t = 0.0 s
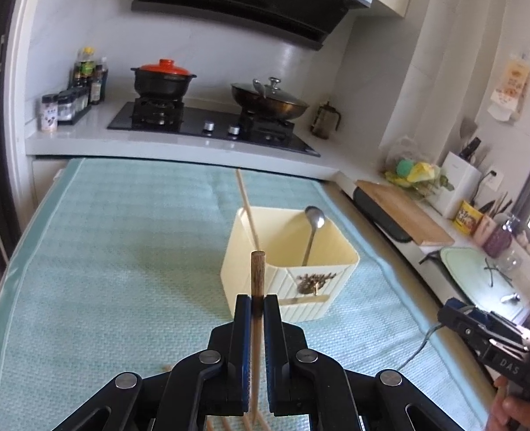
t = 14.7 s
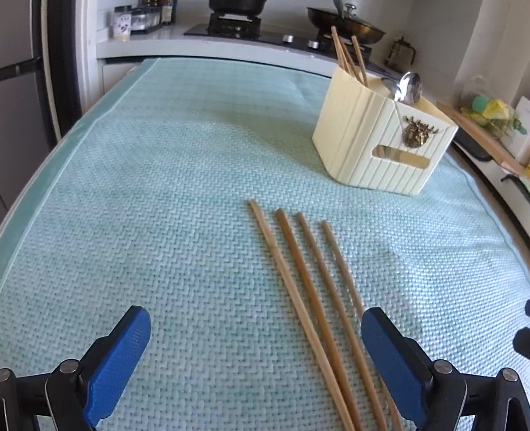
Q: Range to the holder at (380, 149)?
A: 29.2 centimeters
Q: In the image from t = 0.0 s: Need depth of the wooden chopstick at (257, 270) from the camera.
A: 12.4 centimeters
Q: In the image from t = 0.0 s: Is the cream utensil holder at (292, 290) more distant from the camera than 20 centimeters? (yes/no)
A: Yes
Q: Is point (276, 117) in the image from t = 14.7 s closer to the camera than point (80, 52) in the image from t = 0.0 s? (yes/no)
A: Yes
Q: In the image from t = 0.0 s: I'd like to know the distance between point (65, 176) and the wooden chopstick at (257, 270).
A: 63.2 centimeters
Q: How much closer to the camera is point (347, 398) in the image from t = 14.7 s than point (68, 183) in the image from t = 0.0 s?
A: 35.6 centimeters
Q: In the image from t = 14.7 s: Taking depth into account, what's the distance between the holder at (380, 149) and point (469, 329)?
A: 22.7 centimeters
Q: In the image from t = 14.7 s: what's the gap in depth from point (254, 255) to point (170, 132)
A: 11.7 centimeters
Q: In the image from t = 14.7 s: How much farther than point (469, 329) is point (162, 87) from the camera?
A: 25.5 centimeters
